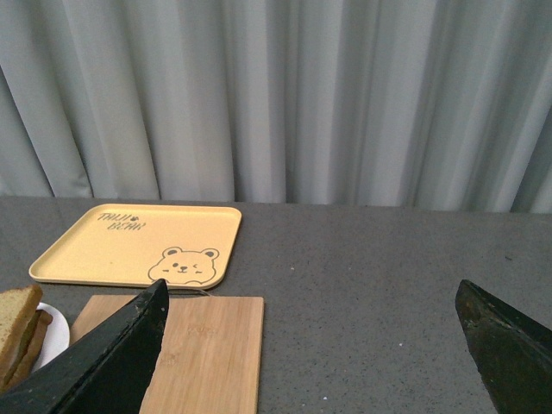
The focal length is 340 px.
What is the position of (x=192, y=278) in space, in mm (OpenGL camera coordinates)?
(-126, -101, -517)

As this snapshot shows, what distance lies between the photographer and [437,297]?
1.582 ft

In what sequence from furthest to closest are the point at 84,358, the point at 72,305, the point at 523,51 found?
the point at 523,51, the point at 72,305, the point at 84,358

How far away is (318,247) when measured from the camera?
589 mm

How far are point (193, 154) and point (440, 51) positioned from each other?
0.487 metres

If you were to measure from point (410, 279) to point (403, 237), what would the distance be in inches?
4.50

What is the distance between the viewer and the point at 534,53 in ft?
1.869

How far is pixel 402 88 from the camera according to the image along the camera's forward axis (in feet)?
1.996

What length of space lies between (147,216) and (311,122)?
371 mm

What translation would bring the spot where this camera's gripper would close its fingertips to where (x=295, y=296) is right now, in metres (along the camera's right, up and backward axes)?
(0.019, -0.097, -0.385)

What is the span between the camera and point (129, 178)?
0.713m

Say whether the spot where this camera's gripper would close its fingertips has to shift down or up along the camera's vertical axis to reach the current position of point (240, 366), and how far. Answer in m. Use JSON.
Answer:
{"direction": "down", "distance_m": 0.145}

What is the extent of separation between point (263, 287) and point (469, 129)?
47.2cm

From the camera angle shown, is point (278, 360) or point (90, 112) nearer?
point (278, 360)

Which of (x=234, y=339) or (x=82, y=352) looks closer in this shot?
(x=82, y=352)

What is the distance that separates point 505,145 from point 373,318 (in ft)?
1.501

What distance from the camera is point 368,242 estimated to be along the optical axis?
0.598 metres

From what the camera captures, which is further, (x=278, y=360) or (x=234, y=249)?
(x=234, y=249)

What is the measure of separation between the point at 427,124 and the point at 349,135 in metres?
0.148

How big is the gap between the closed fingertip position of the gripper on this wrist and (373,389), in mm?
328

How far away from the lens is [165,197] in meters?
0.752

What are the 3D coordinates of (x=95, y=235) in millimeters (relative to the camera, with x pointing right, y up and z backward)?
(-333, -43, -629)

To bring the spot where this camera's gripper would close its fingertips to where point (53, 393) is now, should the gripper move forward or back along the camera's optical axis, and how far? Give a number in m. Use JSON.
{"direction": "back", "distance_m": 0.041}

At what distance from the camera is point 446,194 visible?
698mm

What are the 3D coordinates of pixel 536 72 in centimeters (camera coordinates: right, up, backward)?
(43.9, 23.5, -57.6)

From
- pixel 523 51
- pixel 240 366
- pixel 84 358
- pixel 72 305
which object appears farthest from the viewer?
pixel 523 51

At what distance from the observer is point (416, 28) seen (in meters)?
0.556
